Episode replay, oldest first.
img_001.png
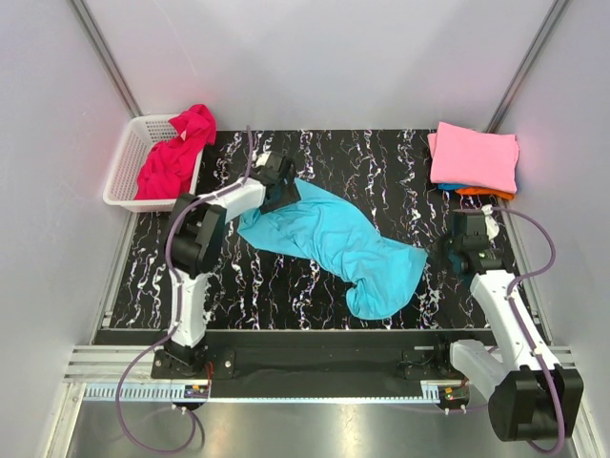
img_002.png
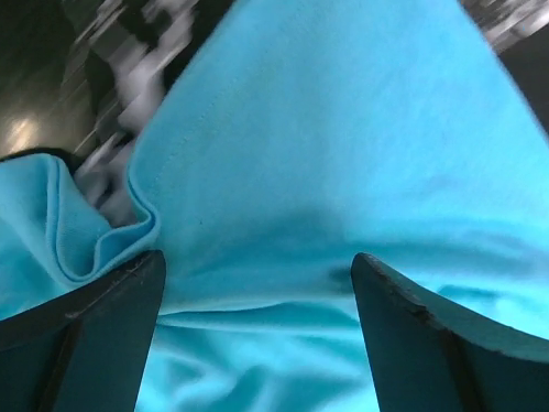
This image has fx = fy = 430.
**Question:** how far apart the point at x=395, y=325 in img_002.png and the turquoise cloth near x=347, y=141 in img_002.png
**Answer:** They're about 70 mm apart.

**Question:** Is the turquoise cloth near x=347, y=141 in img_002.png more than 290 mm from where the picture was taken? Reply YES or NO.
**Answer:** NO

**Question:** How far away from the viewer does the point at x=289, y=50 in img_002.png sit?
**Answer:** Around 142 mm.

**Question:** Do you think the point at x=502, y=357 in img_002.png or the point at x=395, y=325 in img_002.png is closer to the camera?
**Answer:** The point at x=502, y=357 in img_002.png is closer.

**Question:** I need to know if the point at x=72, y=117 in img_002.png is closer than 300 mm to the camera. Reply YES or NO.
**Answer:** YES

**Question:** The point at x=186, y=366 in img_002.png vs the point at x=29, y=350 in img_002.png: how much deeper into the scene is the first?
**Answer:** About 91 mm further away.

